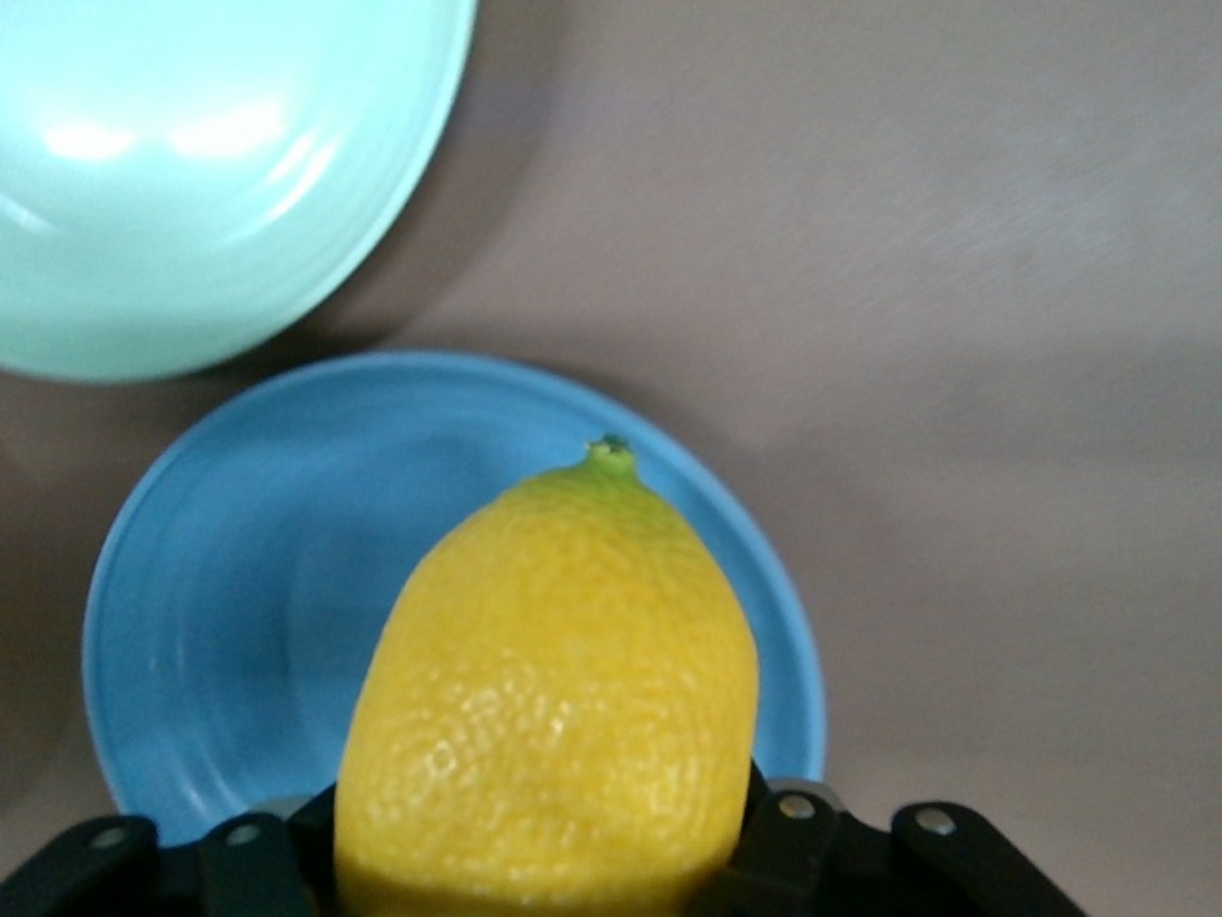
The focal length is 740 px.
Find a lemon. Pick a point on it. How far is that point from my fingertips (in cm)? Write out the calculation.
Where the fingertips would meet: at (567, 730), depth ≈ 16.4 cm
Lemon: at (548, 746), depth ≈ 9.3 cm
Forward = object depth − fingertip depth = 9.3 − 16.4 = -7.1 cm
Right of the fingertips ≈ 0.2 cm
Down from the fingertips ≈ -2.4 cm
Straight-line distance = √(forward² + right² + down²) = √((-7.1)² + 0.2² + (-2.4)²) = 7.5 cm
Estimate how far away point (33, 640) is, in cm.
23.1
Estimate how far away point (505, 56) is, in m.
0.18
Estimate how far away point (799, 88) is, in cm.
17.4
